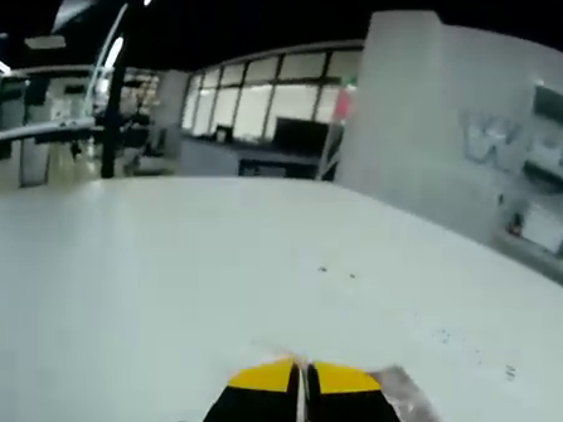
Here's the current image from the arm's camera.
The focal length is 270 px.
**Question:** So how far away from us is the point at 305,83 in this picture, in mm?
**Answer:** 3705 mm

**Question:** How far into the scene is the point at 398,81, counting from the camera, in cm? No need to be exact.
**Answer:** 220 cm

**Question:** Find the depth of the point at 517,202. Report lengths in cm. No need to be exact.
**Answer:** 152 cm

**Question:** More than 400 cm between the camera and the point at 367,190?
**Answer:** No

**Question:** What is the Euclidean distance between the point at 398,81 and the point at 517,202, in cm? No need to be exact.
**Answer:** 155 cm

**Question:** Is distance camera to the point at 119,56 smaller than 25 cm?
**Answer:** No

